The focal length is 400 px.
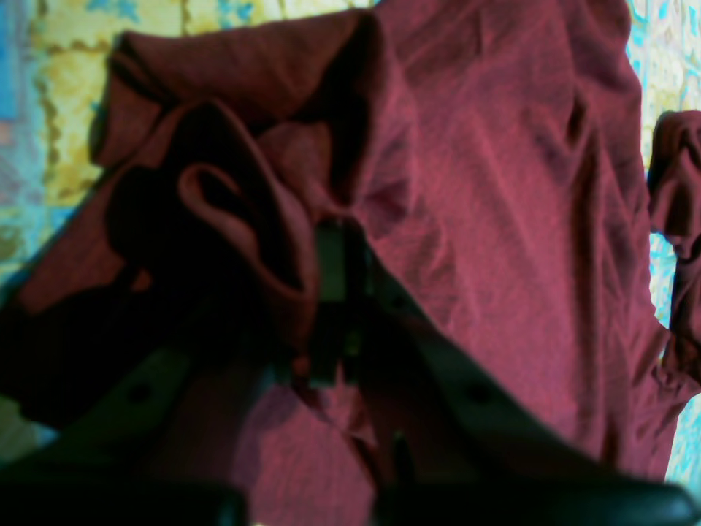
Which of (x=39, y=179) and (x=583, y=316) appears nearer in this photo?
(x=39, y=179)

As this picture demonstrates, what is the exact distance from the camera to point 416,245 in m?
0.140

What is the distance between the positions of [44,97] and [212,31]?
40mm

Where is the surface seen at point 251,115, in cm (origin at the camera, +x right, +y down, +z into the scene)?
(-2.4, -3.6, 9.6)

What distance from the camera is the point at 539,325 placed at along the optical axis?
20.5 centimetres

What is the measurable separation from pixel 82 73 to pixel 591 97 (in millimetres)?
227

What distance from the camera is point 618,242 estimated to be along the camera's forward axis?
0.254m

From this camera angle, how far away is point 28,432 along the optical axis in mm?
71

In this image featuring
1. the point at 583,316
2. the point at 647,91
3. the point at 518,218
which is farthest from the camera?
the point at 647,91

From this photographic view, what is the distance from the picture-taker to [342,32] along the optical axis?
106 millimetres

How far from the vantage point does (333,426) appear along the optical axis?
121 mm

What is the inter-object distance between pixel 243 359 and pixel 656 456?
47.6cm

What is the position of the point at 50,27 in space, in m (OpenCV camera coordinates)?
(-0.058, -0.046, 0.072)

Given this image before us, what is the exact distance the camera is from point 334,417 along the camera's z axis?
4.62 inches

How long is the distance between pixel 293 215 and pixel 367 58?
2.00 inches

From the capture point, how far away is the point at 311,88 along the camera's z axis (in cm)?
10.3

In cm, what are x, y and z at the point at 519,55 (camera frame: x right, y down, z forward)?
(6.6, -8.2, 16.2)

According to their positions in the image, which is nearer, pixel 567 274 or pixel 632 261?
pixel 567 274

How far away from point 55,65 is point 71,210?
0.028 meters

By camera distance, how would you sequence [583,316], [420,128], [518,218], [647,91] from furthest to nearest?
[647,91] → [583,316] → [518,218] → [420,128]

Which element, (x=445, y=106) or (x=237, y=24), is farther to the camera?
(x=445, y=106)

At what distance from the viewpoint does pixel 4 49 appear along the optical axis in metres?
0.068

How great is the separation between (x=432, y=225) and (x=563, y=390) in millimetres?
151
